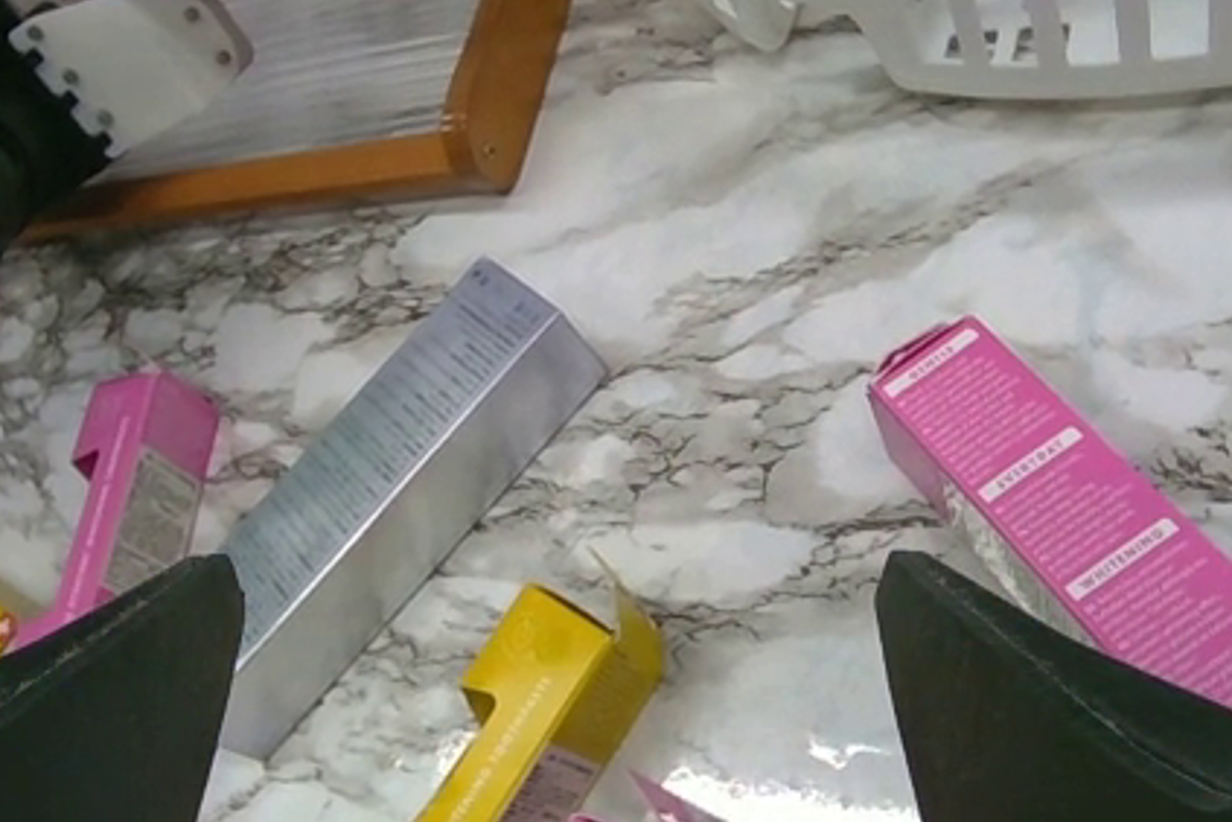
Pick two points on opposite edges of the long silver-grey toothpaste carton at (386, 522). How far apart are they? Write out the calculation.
True span ≈ 5.4 cm
Endpoints: (306, 451), (435, 566)
Apparent span = √((435 - 306)² + (566 - 451)²) = 173 px
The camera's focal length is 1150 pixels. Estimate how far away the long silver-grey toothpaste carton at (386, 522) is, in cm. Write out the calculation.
Depth = focal length · true span / apparent span = 1150 · 5.4 / 173 = 35.9 cm
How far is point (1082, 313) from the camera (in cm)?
31.7
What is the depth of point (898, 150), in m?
0.369
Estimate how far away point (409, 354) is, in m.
0.365
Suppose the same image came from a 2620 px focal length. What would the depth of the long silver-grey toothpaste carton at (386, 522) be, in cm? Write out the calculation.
Depth = focal length · true span / apparent span = 2620 · 5.4 / 173 = 81.8 cm
